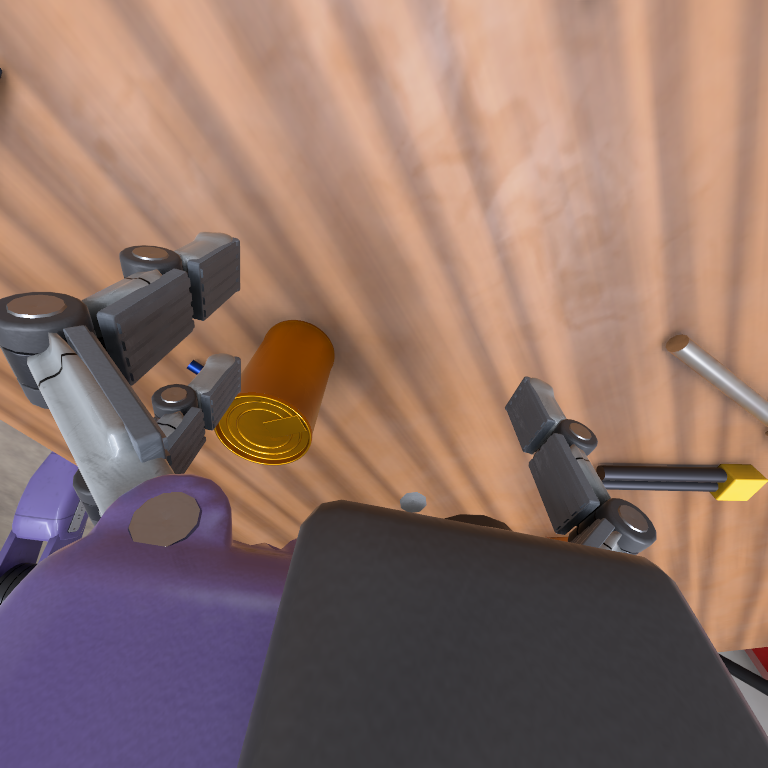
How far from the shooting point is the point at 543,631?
21 millimetres

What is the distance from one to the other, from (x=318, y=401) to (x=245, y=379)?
0.050m

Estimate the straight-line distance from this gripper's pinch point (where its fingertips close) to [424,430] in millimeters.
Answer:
203

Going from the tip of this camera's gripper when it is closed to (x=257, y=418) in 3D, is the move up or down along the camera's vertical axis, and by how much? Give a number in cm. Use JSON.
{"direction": "down", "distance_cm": 3.3}

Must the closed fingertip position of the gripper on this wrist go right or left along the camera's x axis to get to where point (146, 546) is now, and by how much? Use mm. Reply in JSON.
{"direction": "left", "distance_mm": 28}

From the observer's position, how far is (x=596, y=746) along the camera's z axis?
0.018m

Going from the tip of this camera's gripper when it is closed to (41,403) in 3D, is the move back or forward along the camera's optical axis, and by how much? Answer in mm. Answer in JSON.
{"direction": "back", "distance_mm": 81}

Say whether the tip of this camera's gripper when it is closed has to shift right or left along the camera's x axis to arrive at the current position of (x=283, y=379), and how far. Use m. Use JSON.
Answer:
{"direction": "left", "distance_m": 0.064}

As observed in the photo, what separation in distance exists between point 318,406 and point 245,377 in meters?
0.051

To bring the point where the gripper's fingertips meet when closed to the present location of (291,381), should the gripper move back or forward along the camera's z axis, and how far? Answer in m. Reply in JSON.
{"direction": "forward", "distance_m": 0.061}

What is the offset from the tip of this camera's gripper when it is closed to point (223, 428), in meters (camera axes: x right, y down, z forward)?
(-0.103, 0.040, 0.062)

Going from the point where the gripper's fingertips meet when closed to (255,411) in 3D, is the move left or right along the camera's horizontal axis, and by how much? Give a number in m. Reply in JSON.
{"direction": "left", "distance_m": 0.079}

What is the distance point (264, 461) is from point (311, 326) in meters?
0.111

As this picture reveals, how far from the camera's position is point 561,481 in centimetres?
11.6

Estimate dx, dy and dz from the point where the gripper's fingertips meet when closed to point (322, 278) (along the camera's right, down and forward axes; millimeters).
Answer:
(-46, -68, 99)

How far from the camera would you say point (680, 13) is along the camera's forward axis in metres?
0.168

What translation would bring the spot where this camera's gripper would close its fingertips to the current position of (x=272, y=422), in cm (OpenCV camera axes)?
(-6.9, 3.5, 5.4)

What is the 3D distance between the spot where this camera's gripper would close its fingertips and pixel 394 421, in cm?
19.0

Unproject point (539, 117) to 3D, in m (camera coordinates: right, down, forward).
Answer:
(0.090, -0.153, 0.193)

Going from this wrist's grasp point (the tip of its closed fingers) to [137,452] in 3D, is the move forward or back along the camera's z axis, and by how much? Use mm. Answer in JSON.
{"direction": "back", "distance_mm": 102}
